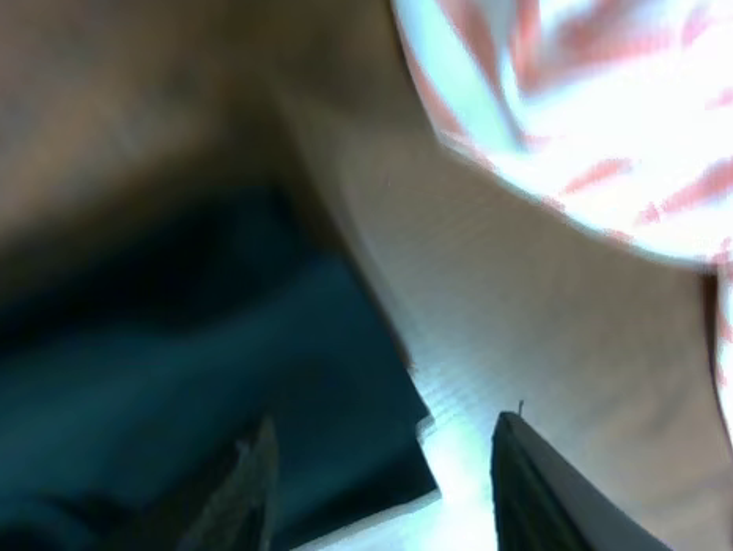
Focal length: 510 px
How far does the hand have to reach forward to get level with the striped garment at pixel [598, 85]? 6.0 centimeters
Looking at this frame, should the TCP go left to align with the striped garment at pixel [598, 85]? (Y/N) N
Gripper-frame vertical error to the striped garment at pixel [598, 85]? up by 5.9 centimeters
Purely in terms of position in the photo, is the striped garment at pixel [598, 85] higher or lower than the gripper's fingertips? higher
